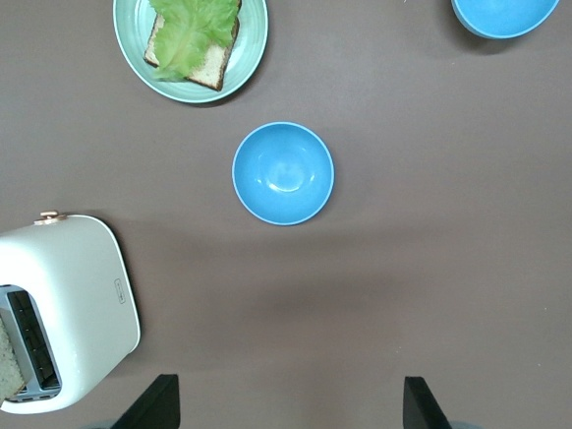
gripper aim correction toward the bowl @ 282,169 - 40 millimeters to the left; 128 millimeters up
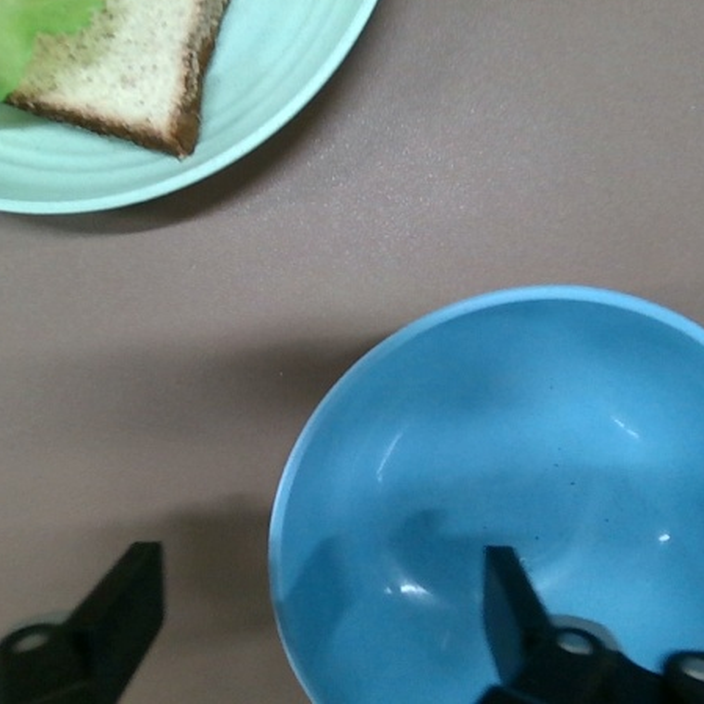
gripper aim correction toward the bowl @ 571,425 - 72 millimeters to the right; 34 millimeters up
